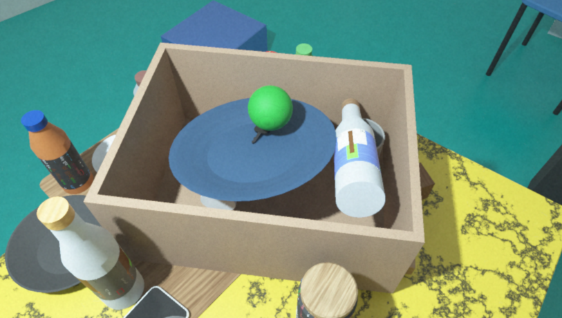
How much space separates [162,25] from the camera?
249.7cm

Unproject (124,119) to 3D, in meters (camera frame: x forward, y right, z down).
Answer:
(0.577, -0.216, -0.054)

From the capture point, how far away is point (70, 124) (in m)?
2.036

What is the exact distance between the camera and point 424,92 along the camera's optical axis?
215.7 cm

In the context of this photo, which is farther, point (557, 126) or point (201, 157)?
point (557, 126)

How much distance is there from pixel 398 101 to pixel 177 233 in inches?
15.17

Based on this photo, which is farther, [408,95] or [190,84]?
[190,84]

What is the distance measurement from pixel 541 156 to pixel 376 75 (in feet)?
5.391

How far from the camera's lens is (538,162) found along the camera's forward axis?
189.2 centimetres

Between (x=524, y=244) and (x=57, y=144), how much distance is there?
72.8 cm

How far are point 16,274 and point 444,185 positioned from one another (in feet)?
2.231

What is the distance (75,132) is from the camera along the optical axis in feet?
6.578

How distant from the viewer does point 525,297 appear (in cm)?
60.1

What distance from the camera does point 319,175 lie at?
723 millimetres

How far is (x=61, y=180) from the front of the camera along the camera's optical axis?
672mm

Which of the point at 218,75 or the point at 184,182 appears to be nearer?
the point at 184,182

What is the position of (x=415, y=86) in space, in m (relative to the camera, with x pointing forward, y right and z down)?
(2.188, 0.706, -0.383)
